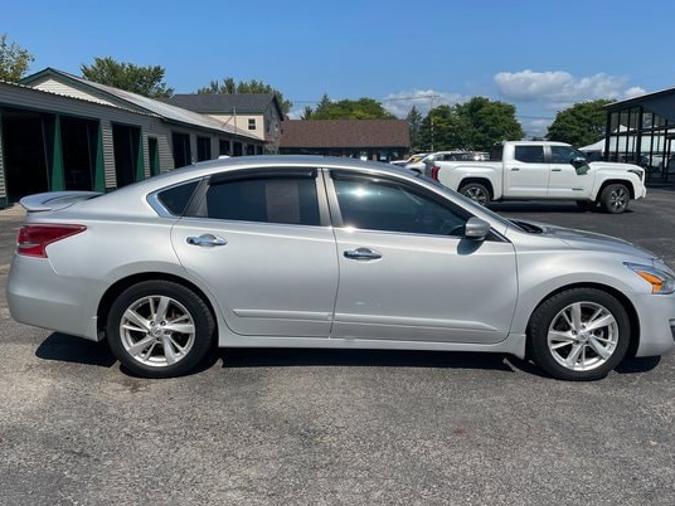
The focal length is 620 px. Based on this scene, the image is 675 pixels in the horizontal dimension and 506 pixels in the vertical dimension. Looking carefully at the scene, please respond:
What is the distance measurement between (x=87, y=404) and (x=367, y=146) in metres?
69.9

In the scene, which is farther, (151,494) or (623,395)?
(623,395)

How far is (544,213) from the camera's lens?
55.5 feet

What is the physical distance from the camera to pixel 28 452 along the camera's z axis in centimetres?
336

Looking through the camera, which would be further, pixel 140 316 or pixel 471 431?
pixel 140 316

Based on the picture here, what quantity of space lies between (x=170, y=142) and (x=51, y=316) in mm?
27154

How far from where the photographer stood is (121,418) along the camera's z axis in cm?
378

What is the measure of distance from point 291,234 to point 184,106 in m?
56.1

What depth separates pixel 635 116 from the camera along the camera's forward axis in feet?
119

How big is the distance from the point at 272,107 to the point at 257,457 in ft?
206

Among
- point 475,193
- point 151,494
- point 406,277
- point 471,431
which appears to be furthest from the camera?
point 475,193

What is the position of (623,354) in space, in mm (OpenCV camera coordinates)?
(2057, 728, 4382)

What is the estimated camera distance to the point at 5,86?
17.1 m

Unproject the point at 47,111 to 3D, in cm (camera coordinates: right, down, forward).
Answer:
(-882, -430, 1907)

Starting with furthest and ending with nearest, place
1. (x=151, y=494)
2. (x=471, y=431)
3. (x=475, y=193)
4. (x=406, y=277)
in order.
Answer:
1. (x=475, y=193)
2. (x=406, y=277)
3. (x=471, y=431)
4. (x=151, y=494)

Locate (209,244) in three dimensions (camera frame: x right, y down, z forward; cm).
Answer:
(-88, -6, 431)

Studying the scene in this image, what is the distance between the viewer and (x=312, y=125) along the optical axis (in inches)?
2984

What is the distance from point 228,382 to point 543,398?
2.17 meters

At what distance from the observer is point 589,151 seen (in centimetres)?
4541

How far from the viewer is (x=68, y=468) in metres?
3.19

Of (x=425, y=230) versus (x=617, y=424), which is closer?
(x=617, y=424)

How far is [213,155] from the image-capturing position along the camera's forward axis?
39.4 metres

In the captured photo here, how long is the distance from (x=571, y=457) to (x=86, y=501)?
97.5 inches
